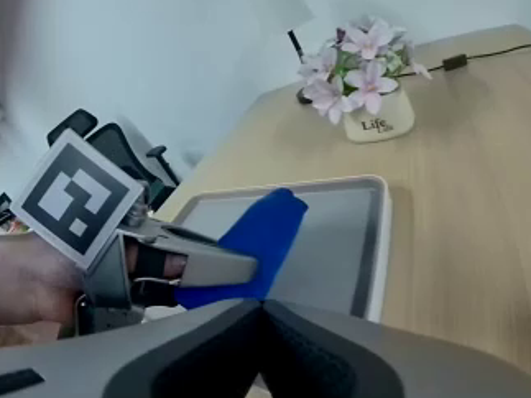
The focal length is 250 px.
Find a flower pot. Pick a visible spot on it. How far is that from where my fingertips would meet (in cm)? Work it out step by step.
Where the fingertips would meet: at (248, 295), depth ≈ 10.7 cm
Flower pot: at (395, 117), depth ≈ 37.2 cm
Forward = object depth - fingertip depth = 37.2 - 10.7 = 26.5 cm
Right of the fingertips ≈ 22.2 cm
Down from the fingertips ≈ -15.2 cm
Distance = sqrt(forward^2 + right^2 + down^2) = sqrt(26.5^2 + 22.2^2 + (-15.2)^2) = 37.8 cm
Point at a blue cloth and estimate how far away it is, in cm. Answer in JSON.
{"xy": [263, 234], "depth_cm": 23.1}
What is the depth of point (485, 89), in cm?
36.0
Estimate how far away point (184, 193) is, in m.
0.626
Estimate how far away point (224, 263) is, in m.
0.196
